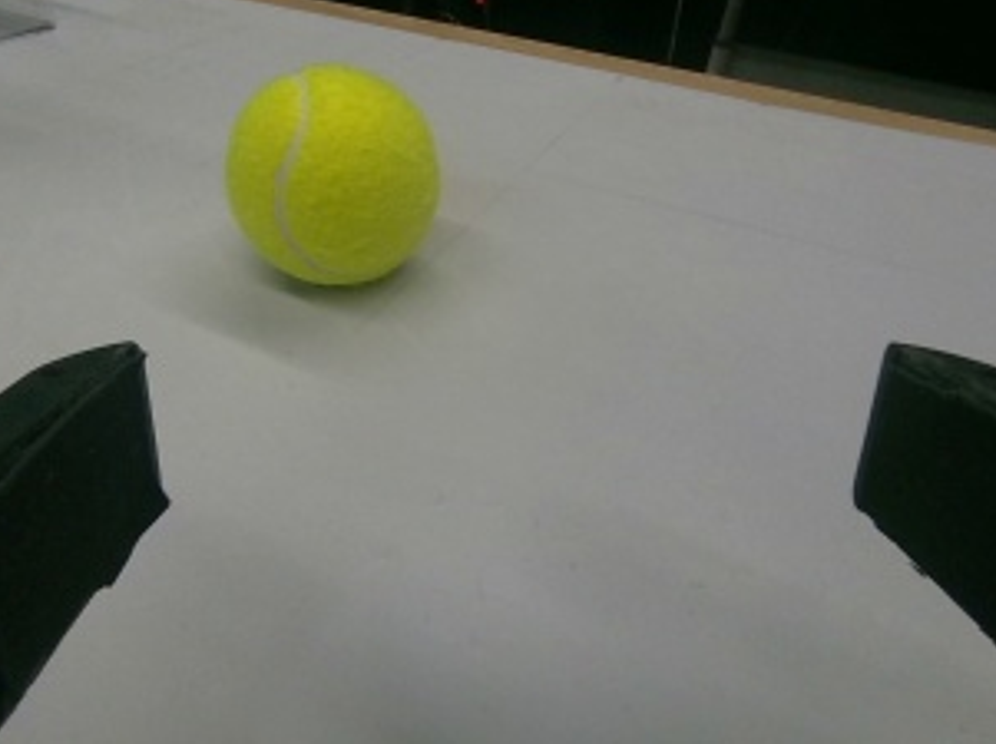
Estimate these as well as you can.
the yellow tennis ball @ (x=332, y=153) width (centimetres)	6
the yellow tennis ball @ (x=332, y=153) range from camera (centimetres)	19
